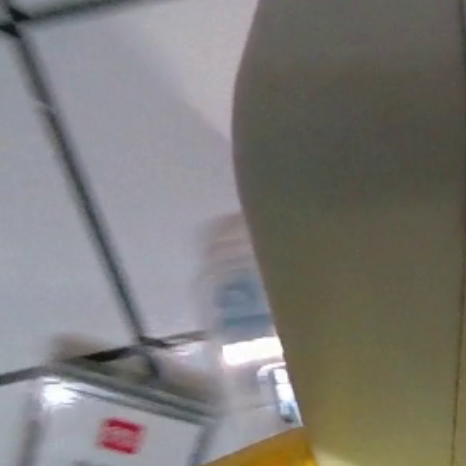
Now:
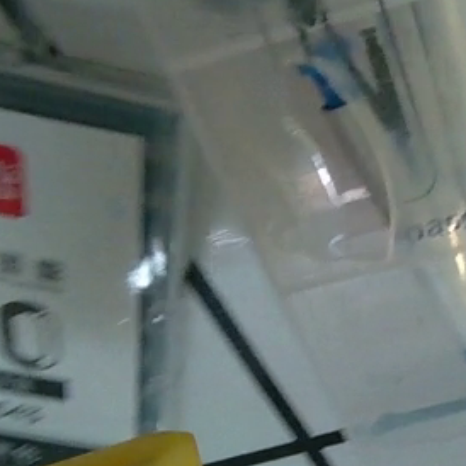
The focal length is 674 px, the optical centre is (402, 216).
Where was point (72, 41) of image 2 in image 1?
[174, 378]
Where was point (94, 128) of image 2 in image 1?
[180, 421]
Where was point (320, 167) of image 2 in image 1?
hidden
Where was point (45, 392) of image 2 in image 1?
out of view
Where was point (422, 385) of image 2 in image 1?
out of view
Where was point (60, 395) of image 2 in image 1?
out of view
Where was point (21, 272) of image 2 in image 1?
out of view
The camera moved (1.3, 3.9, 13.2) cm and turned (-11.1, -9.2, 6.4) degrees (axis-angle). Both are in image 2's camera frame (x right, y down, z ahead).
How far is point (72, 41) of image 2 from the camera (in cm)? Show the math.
Same point in image 1: (174, 378)
Lens distortion: small
Corrected for the turn = (174, 378) rotated by (11.1, 9.2, -6.4) degrees = (305, 258)
Disparity in x = 305 - 72 = 233 px
Pixels from centre = 305 - 402 = -97 px
Depth = (focal length * move right - pixels from centre * move ahead) / disparity = (674 * 1.3 - (-97) * 13.2) / 233 = (876.2 - (-1280.4)) / 233 = 2156.6 / 233 = 9.3 cm
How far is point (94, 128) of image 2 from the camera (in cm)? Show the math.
Same point in image 1: (180, 421)
Lens distortion: small
Corrected for the turn = (180, 421) rotated by (11.1, 9.2, -6.4) degrees = (316, 296)
Disparity in x = 316 - 94 = 222 px
Pixels from centre = 316 - 402 = -86 px
Depth = (focal length * move right - pixels from centre * move ahead) / disparity = (674 * 1.3 - (-86) * 13.2) / 222 = (876.2 - (-1135.2)) / 222 = 2011.4 / 222 = 9.1 cm
